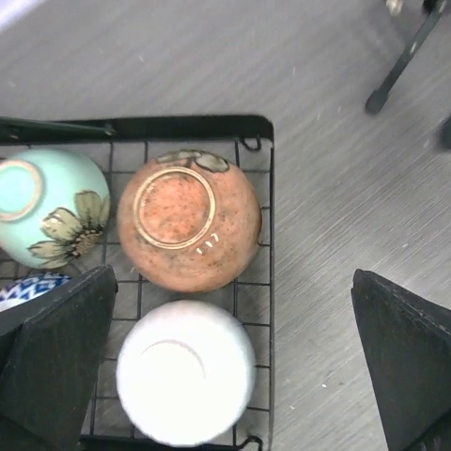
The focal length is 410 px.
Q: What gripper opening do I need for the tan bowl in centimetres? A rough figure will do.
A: ~12 cm
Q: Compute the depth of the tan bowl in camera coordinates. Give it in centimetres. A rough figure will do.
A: ~32 cm
